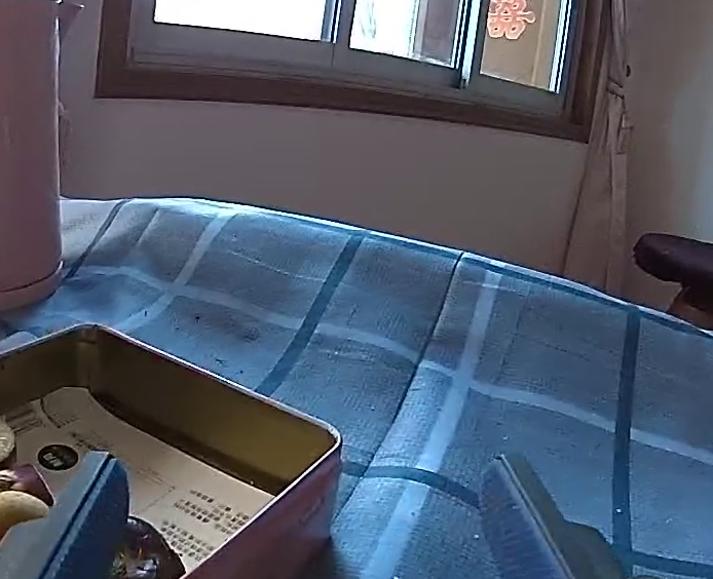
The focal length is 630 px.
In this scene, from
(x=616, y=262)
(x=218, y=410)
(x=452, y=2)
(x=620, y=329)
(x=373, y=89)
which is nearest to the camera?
(x=218, y=410)

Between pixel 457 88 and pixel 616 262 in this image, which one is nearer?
pixel 457 88

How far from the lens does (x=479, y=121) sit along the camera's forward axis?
1.82 metres

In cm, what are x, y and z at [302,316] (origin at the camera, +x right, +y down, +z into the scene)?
(-3.5, 1.8, 40.6)

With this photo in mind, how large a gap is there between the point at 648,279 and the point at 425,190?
1.04m

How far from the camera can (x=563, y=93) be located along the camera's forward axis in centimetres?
216.5

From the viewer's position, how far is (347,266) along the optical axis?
17.36 inches

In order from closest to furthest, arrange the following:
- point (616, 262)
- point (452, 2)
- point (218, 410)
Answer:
point (218, 410) → point (452, 2) → point (616, 262)

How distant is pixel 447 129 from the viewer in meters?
1.73

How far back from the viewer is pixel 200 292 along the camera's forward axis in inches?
16.65

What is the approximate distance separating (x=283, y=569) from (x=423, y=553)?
0.06m

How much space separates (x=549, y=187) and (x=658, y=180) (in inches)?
22.32

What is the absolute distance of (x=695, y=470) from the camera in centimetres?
31.9

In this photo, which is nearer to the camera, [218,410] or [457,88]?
[218,410]

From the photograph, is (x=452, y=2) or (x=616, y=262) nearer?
(x=452, y=2)

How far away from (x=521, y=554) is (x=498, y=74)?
83.42 inches

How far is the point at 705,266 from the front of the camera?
1800 millimetres

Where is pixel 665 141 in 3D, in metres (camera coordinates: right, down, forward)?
(1.261, -0.597, 2.297)

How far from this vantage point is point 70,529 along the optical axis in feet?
0.27

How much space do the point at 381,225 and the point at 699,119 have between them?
146.9 centimetres

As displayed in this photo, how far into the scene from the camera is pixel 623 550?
0.842 ft

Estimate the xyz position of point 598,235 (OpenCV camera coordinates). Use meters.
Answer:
(0.934, -0.207, 2.301)

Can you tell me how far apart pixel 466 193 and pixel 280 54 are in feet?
2.47
